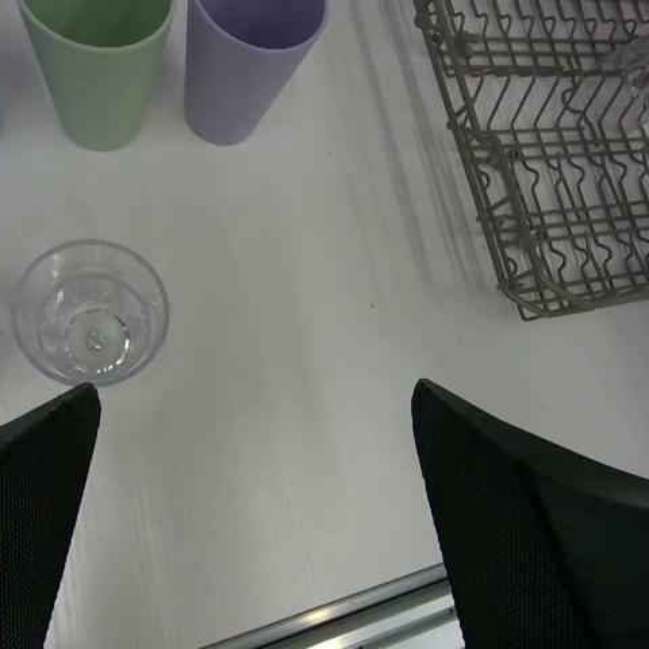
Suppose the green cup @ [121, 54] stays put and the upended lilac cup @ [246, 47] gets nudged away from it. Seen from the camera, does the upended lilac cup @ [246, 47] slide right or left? Right
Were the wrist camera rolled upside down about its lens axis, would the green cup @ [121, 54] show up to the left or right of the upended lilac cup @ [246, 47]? Right
